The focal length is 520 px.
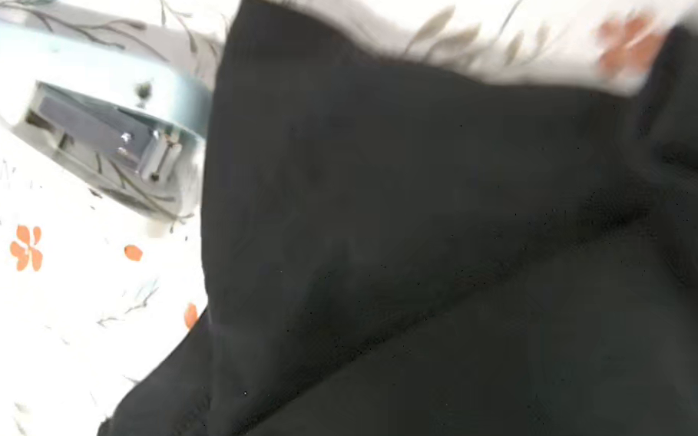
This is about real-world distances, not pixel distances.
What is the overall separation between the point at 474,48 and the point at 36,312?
0.174m

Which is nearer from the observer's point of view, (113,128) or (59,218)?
(113,128)

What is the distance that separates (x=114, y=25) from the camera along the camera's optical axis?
0.187 m

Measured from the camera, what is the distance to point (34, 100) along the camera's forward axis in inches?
6.34

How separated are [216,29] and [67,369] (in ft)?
0.410

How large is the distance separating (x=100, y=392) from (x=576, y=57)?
177 mm

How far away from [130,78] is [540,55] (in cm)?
11.8

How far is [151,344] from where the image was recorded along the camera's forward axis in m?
0.168

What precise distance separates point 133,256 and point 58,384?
5.2 centimetres

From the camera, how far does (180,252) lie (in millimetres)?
169

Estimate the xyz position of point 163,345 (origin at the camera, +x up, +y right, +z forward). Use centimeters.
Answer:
(-4.0, -6.3, 16.7)

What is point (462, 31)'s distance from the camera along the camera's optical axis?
15.6 cm

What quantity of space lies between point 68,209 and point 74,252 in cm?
1.5

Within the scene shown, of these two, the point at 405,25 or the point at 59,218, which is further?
the point at 59,218

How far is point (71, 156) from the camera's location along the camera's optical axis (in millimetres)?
156

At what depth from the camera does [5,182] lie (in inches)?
7.52

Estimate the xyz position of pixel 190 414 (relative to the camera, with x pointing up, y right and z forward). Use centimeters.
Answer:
(-5.4, -4.8, 14.9)

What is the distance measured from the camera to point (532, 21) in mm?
152

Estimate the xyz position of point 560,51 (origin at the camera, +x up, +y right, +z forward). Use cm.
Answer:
(4.3, 5.6, 14.9)

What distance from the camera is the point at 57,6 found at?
19.5 centimetres
